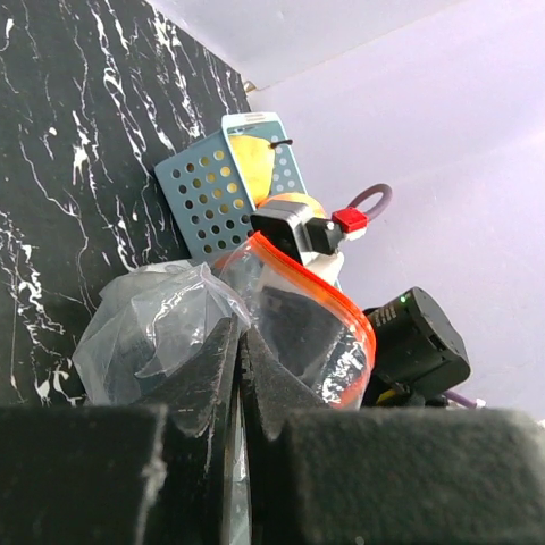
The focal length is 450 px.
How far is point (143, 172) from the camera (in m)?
0.397
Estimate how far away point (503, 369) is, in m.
0.691
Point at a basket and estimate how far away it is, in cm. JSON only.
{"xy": [201, 182], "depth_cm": 39.3}
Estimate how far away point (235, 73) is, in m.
0.727
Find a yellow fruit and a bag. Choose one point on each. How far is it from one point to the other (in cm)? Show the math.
Yellow fruit: at (254, 153), depth ≈ 38.8 cm
Bag: at (320, 335), depth ≈ 23.1 cm
Offset in the image plane ≈ 14.0 cm
Depth offset = 38.8 - 23.1 = 15.7 cm
Distance = √(offset in the image plane² + depth offset²) = √(14.0² + 15.7²) = 21.0 cm
